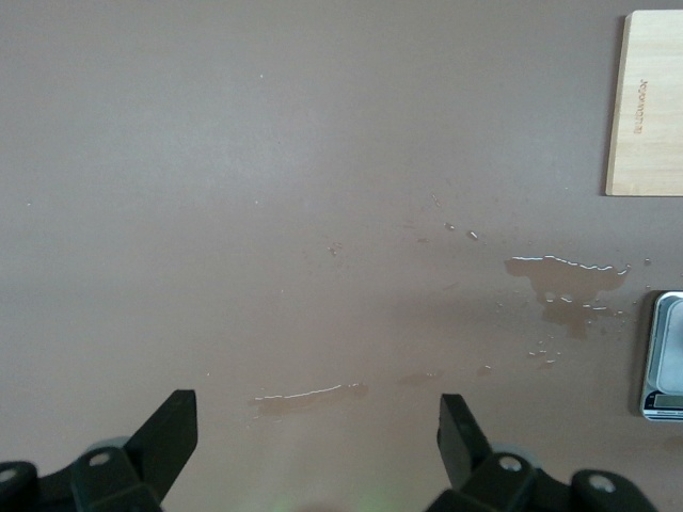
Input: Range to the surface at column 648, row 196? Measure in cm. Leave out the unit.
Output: 58.9
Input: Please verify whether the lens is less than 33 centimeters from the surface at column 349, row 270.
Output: No
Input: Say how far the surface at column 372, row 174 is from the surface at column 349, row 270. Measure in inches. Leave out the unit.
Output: 5.7
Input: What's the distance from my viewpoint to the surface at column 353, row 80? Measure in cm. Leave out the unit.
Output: 57.5
